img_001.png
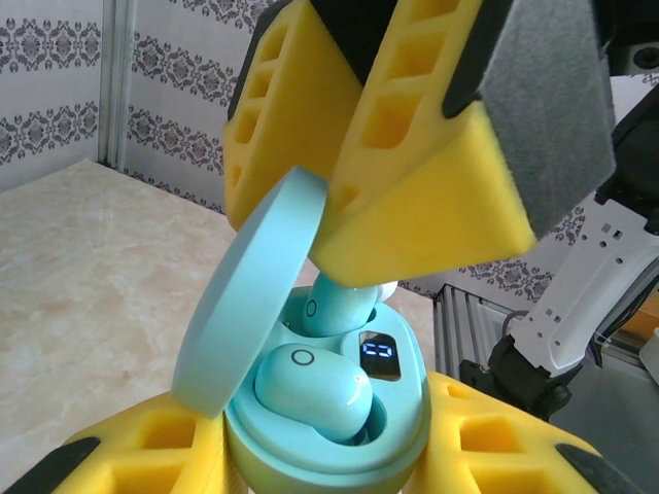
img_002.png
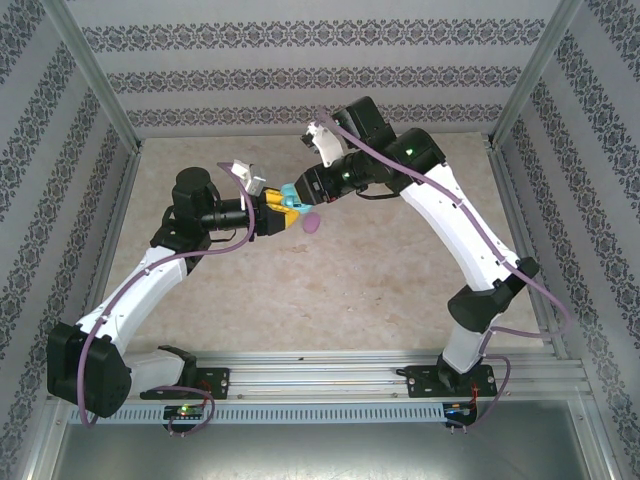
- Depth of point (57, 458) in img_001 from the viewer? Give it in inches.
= 2.5
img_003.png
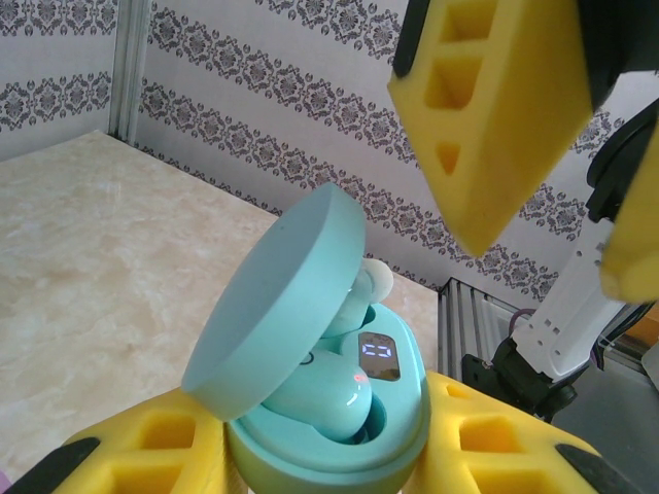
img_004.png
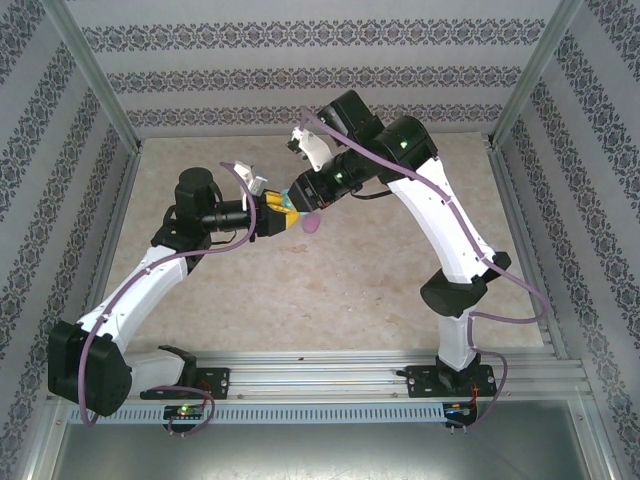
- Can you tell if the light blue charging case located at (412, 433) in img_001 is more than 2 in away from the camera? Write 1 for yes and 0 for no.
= 1
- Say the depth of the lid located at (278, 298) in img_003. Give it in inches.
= 2.4
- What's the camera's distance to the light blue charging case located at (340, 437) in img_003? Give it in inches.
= 2.8
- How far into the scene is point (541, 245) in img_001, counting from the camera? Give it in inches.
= 28.5
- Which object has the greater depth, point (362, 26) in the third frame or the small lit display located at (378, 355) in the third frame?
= point (362, 26) in the third frame
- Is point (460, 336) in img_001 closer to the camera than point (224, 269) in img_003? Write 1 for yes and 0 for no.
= 0
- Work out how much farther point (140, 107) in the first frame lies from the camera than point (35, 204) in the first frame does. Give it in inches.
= 6.5
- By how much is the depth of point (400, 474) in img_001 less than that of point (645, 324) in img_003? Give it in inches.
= 29.6
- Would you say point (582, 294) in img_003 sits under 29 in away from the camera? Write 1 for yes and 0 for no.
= 1
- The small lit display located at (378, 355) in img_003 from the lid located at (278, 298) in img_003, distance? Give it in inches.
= 1.4
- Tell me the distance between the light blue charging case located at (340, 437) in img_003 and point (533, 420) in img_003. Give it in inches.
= 1.3
